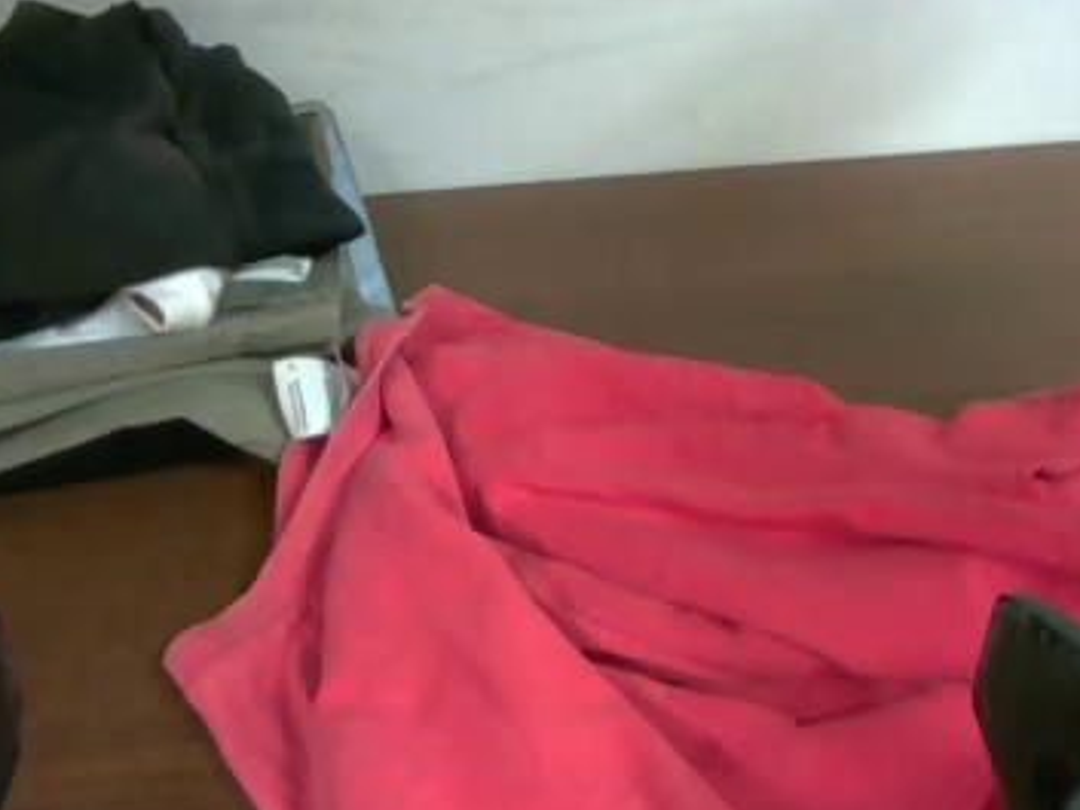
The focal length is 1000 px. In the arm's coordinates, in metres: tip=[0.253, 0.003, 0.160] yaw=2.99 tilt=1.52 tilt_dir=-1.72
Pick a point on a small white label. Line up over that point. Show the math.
Small white label: at (313, 389)
Going straight down, the gripper lands: below the image
Gap right in the image ≈ -0.081 m
Gap up in the image ≈ 0.245 m
Image right, in the arm's axes = (cos(yaw), sin(yaw)) = (cos(2.99), sin(2.99)) = (-0.989, 0.151)
Image up, in the arm's axes = (-sin(yaw), cos(yaw)) = (-0.151, -0.989)
Move = gap right × image right + gap up × image up = -0.081 × (-0.989, 0.151) + 0.245 × (-0.151, -0.989) = (0.043, -0.255) m
Goal = tip + move = (0.253, 0.003) + (0.043, -0.255) = (0.296, -0.252) m
Length of the move = √(0.043² + (-0.255)²) = 0.259 m
Already lined up (within 0.02 m)? 0.259 ≥ 0.02, so no
